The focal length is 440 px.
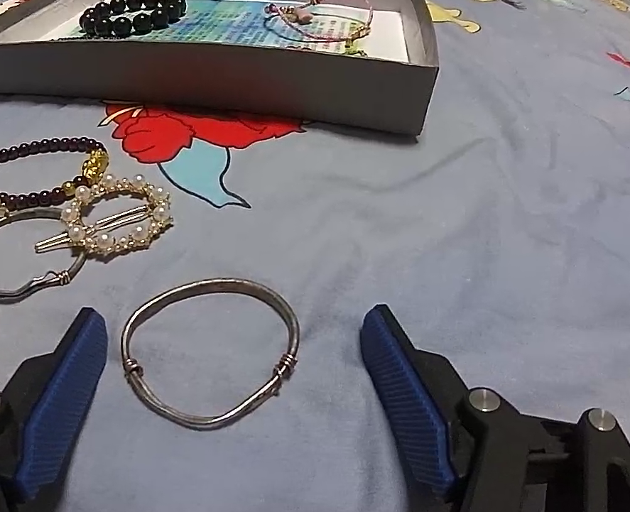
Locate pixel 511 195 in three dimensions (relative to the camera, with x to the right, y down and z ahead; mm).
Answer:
(87, -24, 176)

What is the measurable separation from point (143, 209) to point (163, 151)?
1.46 inches

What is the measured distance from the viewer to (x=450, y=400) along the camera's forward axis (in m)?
0.085

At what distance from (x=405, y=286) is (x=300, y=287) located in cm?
3.4

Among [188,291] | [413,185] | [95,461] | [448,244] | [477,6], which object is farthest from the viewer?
[477,6]

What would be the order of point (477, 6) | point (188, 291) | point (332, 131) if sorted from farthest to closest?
point (477, 6), point (332, 131), point (188, 291)

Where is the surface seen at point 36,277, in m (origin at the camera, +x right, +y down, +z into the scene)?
(-0.090, 0.009, 0.122)

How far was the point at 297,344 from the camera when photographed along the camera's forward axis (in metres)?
0.116

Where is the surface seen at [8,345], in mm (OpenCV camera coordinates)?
(-88, 30, 104)

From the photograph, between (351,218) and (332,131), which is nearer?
(351,218)

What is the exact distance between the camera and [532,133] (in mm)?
217

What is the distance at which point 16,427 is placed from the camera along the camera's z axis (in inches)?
2.48

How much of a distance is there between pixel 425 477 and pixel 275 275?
7.7 centimetres

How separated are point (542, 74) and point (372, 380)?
0.283 metres

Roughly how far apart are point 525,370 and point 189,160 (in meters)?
0.147

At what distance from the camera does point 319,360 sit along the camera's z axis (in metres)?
0.115

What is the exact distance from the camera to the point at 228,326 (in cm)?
11.9

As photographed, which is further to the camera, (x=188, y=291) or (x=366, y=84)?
(x=366, y=84)

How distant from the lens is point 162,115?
194 mm

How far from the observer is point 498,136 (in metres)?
0.210

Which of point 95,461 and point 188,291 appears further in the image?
point 188,291

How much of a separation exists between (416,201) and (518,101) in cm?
13.7

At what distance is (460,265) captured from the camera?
0.145m
